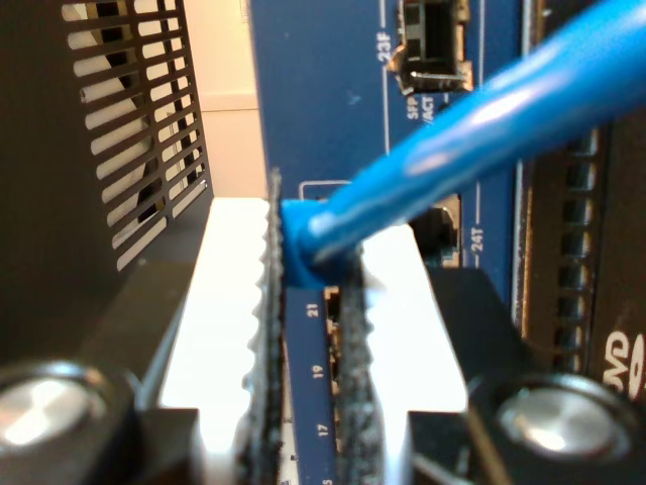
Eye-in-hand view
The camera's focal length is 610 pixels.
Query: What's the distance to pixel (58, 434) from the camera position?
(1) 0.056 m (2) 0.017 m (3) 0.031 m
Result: (1)
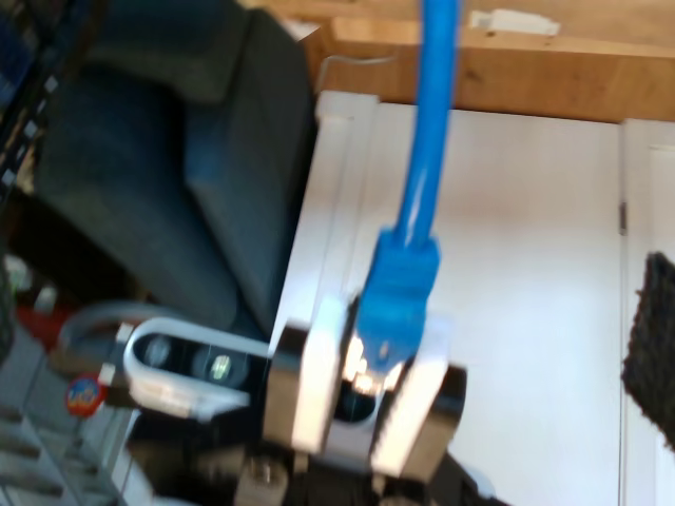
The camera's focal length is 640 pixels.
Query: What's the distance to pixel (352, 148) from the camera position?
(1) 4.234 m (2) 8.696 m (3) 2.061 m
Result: (3)
